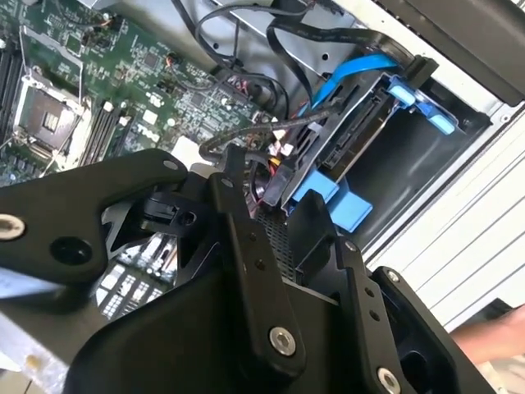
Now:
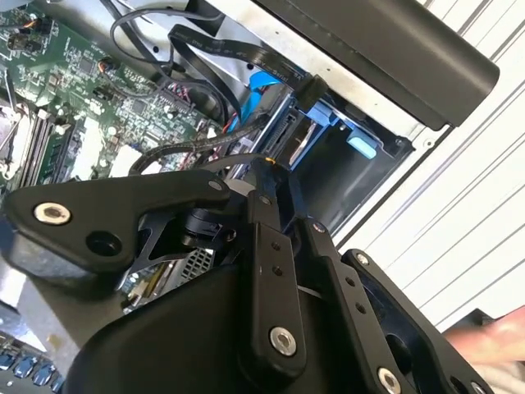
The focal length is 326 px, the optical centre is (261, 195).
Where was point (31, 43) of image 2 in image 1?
[102, 40]
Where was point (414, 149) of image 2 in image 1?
[491, 124]
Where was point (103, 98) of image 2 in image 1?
[166, 91]
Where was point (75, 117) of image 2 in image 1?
[135, 110]
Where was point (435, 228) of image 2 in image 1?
[469, 214]
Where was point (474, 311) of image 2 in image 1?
[494, 301]
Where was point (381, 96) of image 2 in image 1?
[467, 77]
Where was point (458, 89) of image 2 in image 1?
out of view
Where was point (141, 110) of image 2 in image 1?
[199, 102]
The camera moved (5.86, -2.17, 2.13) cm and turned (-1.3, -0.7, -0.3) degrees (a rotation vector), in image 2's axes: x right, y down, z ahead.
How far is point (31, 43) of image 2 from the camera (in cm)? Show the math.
In image 1: (102, 40)
Lens distortion: small
Corrected for the turn = (102, 40) rotated by (1.3, 0.7, 0.3) degrees = (106, 31)
Shift in x = 106 - 31 = 75 px
Pixels from centre = 106 - 261 = -155 px
Depth = (focal length * move right - pixels from centre * move ahead) / shift = (326 * 5.86 - (-155) * 2.13) / 75 = (1910.36 - (-330.15)) / 75 = 2240.51 / 75 = 29.9 cm
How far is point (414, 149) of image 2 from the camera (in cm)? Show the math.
In image 1: (491, 124)
Lens distortion: small
Corrected for the turn = (491, 124) rotated by (1.3, 0.7, 0.3) degrees = (499, 117)
Shift in x = 499 - 414 = 85 px
Pixels from centre = 499 - 261 = 238 px
Depth = (focal length * move right - pixels from centre * move ahead) / shift = (326 * 5.86 - 238 * 2.13) / 85 = (1910.36 - 506.94) / 85 = 1403.42 / 85 = 16.5 cm
